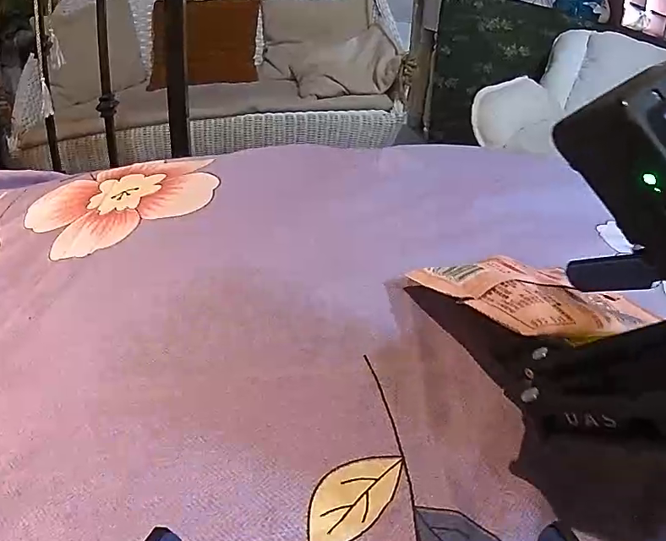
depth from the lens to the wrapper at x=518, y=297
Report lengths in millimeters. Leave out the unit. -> 251
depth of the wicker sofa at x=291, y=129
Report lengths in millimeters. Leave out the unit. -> 1312
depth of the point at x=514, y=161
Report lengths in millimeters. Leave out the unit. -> 453
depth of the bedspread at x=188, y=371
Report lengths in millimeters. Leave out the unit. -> 232
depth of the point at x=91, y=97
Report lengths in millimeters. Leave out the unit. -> 1499
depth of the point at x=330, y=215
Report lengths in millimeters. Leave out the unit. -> 365
